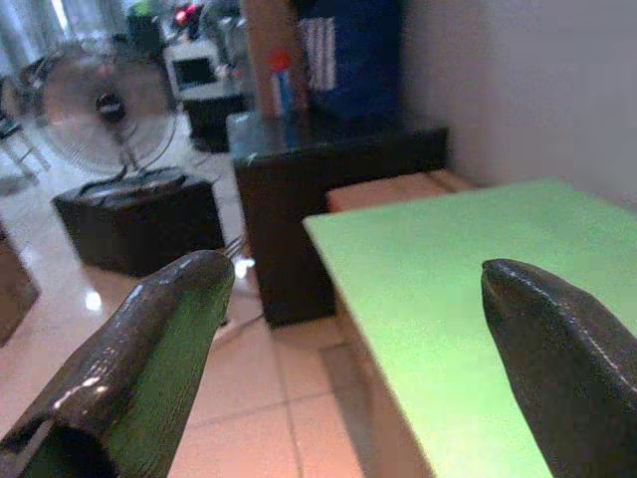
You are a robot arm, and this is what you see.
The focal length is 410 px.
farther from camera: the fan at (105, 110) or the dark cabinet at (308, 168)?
The fan

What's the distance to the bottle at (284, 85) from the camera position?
1117 millimetres

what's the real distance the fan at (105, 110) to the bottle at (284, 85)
580 millimetres

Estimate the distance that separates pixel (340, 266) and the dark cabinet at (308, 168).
457 millimetres

